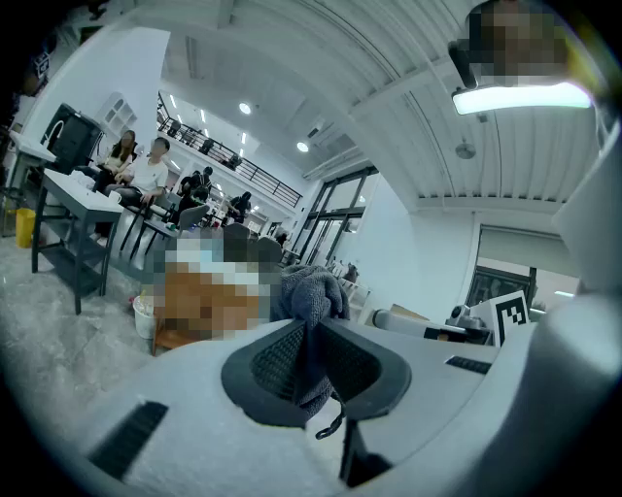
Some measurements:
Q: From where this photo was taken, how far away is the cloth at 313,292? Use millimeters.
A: 104
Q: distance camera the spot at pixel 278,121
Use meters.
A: 4.280
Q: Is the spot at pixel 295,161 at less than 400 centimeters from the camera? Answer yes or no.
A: No
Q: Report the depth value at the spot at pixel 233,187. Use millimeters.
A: 5476
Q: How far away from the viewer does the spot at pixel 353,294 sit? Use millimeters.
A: 2076
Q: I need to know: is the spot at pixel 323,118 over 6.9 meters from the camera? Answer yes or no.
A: No
